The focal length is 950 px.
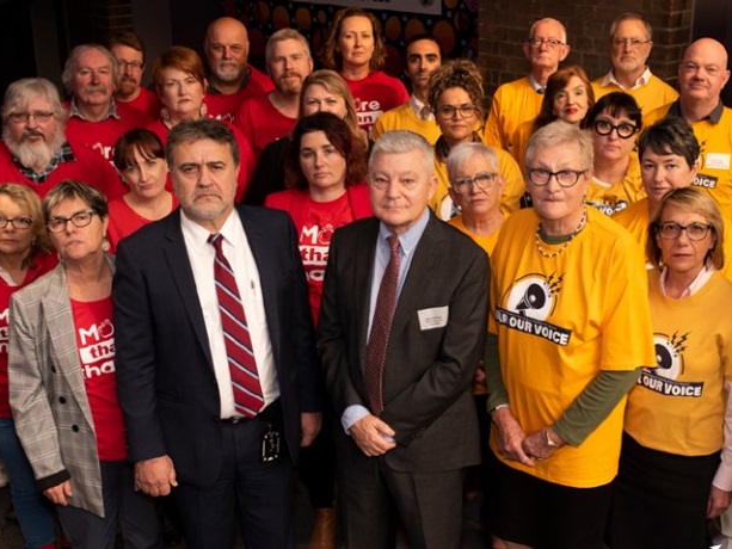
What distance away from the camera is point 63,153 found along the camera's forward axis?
4091 millimetres

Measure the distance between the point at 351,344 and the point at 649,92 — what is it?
110 inches

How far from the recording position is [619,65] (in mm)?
4888

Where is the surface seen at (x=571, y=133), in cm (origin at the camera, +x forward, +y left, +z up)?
(275, -60, 42)

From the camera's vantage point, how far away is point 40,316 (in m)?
3.06

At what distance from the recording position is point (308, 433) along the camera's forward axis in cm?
318

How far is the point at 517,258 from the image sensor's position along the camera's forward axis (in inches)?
113

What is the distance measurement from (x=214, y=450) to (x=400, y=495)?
0.59 metres

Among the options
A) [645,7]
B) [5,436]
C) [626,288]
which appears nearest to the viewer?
[626,288]

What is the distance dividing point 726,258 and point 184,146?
1.73m

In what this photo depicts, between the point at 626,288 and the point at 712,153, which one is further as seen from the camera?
the point at 712,153

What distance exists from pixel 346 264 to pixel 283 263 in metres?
0.22

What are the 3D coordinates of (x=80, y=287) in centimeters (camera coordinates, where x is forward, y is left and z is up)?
(310, 91, -4)

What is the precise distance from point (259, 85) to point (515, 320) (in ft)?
10.5

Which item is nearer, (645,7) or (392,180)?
(392,180)

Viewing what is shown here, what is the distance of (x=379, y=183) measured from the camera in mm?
2814

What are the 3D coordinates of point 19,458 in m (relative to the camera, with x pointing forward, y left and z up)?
(3.54, 1.26, -0.67)

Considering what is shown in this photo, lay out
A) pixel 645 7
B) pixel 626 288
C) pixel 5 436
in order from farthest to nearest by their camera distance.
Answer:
pixel 645 7 → pixel 5 436 → pixel 626 288

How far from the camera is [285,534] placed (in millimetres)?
3205

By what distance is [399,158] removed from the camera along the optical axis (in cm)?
277

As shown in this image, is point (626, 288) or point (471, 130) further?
point (471, 130)

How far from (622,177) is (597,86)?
149 centimetres

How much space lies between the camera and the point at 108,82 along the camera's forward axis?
183 inches
